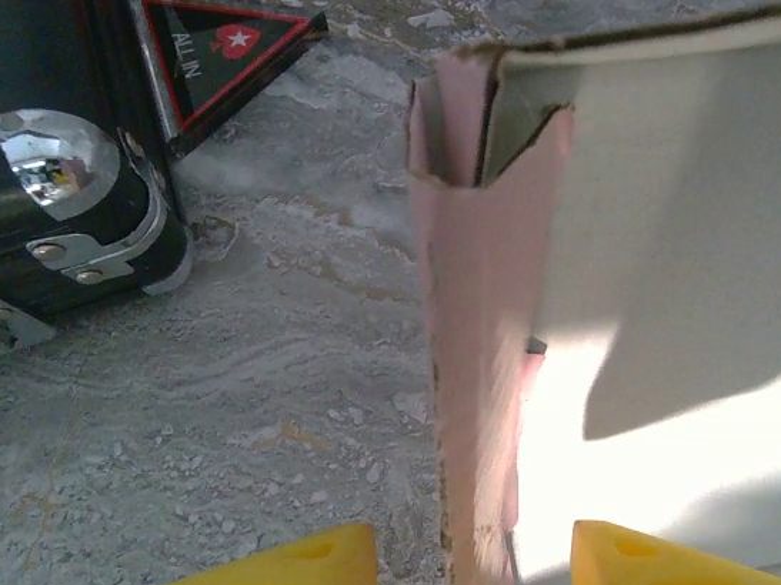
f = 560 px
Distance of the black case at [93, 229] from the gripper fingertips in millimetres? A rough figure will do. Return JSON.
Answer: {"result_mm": 107}
